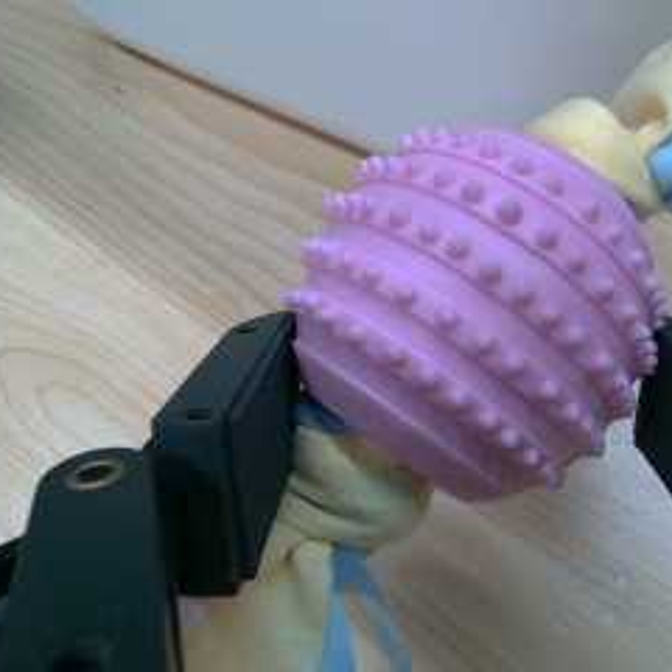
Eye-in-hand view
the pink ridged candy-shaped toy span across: 5.2 centimeters
